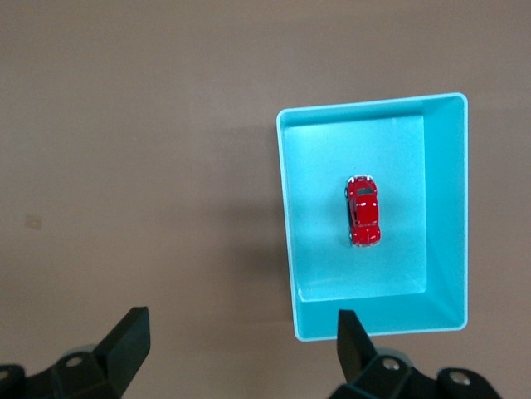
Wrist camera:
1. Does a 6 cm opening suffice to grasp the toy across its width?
yes
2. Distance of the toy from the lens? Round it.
about 48 cm
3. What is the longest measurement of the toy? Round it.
about 11 cm
